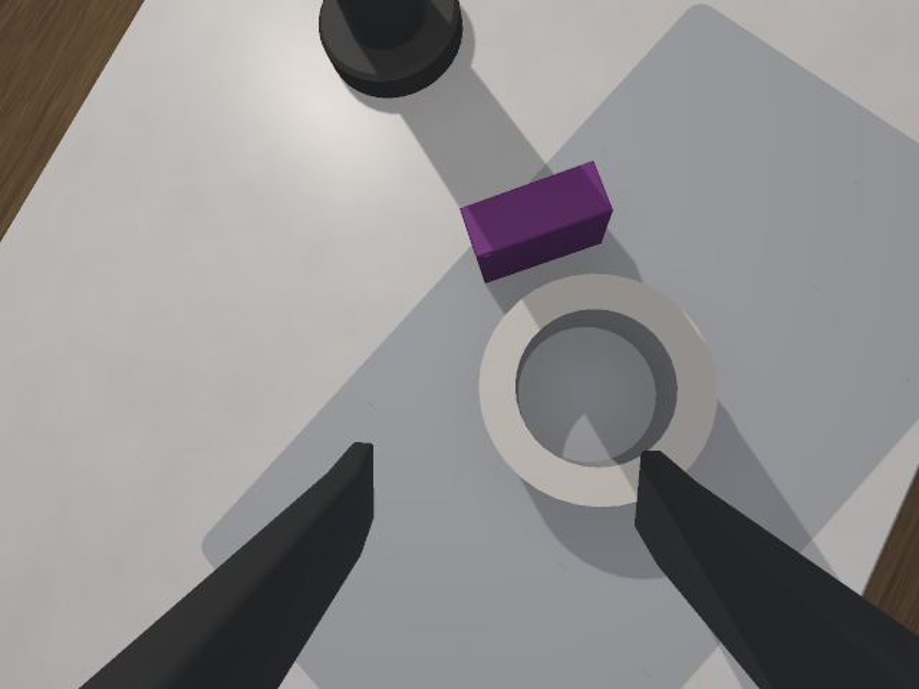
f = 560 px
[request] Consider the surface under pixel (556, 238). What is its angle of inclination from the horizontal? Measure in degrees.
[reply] 90
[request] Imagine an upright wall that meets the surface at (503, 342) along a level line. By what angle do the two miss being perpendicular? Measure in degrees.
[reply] 0
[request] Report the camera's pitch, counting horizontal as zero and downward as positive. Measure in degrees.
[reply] 78
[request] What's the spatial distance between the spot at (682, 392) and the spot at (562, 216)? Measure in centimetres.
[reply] 10
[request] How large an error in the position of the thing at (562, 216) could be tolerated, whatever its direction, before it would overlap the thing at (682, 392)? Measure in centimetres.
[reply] 2
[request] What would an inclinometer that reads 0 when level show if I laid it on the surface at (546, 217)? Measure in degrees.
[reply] 0
